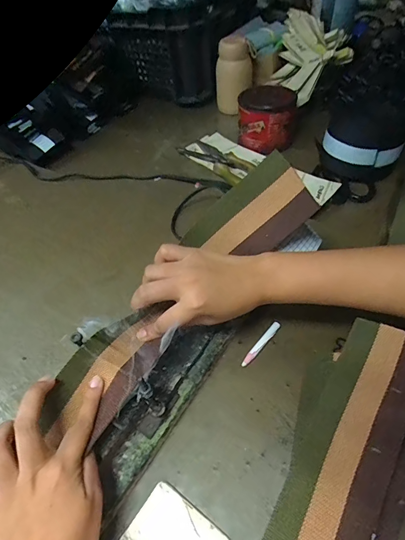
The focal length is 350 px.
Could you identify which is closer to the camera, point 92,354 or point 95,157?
point 92,354

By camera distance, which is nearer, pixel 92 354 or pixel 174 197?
pixel 92 354

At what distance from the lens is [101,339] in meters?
0.342

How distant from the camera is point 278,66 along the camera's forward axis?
30.87 inches

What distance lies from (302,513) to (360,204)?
0.435m

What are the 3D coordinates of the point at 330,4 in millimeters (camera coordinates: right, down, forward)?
(295, -612, 808)

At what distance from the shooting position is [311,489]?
1.014 ft

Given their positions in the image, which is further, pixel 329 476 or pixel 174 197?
pixel 174 197

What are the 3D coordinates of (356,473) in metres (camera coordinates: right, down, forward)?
(0.135, 0.179, 0.308)

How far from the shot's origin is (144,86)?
0.813 meters

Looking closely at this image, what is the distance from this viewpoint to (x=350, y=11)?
77.4cm

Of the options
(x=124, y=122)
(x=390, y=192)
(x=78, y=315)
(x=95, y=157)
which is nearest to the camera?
(x=78, y=315)

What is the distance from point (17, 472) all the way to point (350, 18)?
99.3cm

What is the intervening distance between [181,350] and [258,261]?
13.7 centimetres

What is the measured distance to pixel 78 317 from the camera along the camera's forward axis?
461 millimetres

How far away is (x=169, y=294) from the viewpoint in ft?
1.063

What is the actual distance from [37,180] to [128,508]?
1.901 ft

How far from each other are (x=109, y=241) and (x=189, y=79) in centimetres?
45.5

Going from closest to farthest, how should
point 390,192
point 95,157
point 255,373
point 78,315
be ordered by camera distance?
point 255,373 < point 78,315 < point 390,192 < point 95,157

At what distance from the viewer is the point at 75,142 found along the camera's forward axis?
0.733 meters

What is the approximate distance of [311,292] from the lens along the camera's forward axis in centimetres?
32.6

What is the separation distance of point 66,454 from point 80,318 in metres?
0.210

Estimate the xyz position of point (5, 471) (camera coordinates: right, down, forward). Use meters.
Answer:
(-0.143, 0.147, 0.255)
